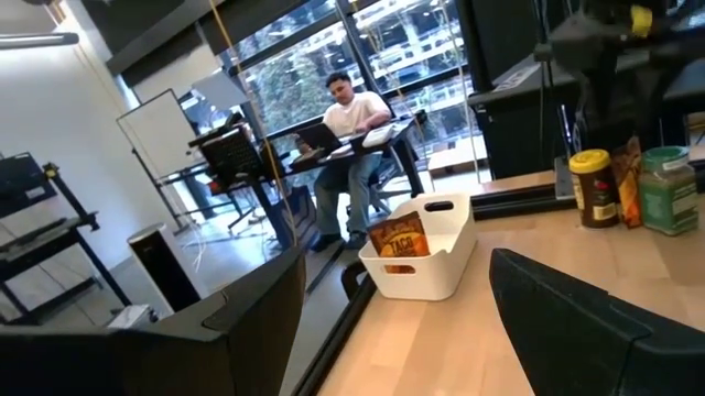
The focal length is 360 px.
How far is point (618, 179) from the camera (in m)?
0.481
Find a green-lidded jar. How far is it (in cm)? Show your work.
Location: (666, 179)
Edges: (665, 146), (670, 234)
Size in the image = sqrt((670 - 665)^2 + (234 - 146)^2) = 88 px
Physical size ≈ 11.2 cm
Depth = focal length * physical size / size in the image = 360 * 11.2 / 88 = 45.8 cm
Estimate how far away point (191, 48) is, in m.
3.711
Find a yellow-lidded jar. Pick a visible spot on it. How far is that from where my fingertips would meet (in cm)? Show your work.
Where the fingertips would meet: at (388, 264), depth ≈ 11.0 cm
Yellow-lidded jar: at (593, 179), depth ≈ 48.9 cm
Ahead = object depth - fingertip depth = 48.9 - 11.0 = 37.9 cm
Right of the fingertips ≈ 31.8 cm
Down from the fingertips ≈ -4.9 cm
Straight-line distance = sqrt(ahead^2 + right^2 + down^2) = sqrt(37.9^2 + 31.8^2 + (-4.9)^2) = 49.7 cm
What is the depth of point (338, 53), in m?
3.363
